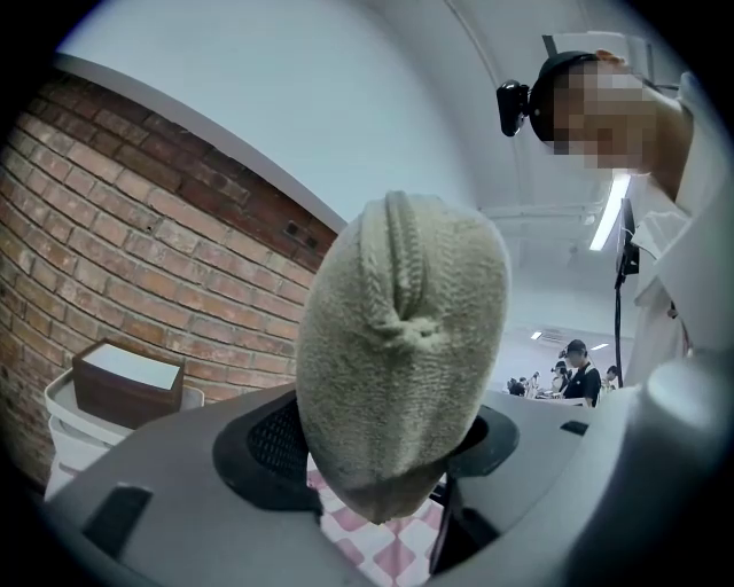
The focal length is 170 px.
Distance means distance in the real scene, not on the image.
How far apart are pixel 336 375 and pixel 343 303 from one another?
28mm

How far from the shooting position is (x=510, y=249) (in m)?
1.988

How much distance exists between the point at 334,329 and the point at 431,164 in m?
1.000

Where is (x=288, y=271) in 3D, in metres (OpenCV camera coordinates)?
(-0.236, -0.077, 0.495)

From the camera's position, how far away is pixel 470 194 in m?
1.218

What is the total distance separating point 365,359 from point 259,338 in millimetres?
509

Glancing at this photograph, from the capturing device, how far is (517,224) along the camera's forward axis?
1.498 m

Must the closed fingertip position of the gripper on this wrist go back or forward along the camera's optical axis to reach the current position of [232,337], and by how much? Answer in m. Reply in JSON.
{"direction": "forward", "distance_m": 0.284}

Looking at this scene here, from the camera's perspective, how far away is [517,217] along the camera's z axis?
1.405 meters

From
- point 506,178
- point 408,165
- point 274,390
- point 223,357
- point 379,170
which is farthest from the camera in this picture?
point 506,178

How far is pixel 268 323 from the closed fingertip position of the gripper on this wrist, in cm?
46.3

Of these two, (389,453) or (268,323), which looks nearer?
(389,453)

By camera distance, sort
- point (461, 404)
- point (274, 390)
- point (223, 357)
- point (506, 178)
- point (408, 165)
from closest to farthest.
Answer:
point (461, 404) → point (274, 390) → point (223, 357) → point (408, 165) → point (506, 178)

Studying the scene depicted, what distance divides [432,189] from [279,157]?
71.9 cm

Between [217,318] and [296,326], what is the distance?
0.234 m

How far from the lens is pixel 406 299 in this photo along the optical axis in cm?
5.5

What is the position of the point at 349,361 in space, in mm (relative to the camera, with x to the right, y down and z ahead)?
(-6, 24, 60)

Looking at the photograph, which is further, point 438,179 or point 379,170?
point 438,179

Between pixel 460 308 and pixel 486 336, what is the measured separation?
0.56 inches

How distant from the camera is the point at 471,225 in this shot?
0.054m

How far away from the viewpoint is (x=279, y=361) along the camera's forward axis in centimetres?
49.6

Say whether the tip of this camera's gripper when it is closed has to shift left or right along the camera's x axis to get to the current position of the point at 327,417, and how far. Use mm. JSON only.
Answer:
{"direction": "left", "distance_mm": 25}

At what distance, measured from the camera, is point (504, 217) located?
1513mm

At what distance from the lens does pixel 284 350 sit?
1.666ft

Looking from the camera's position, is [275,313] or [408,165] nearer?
[275,313]

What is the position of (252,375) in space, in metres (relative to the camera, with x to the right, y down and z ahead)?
(-0.338, 0.237, 0.436)

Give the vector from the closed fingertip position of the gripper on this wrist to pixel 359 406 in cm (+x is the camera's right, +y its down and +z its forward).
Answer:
(-1.1, -1.0, -4.9)
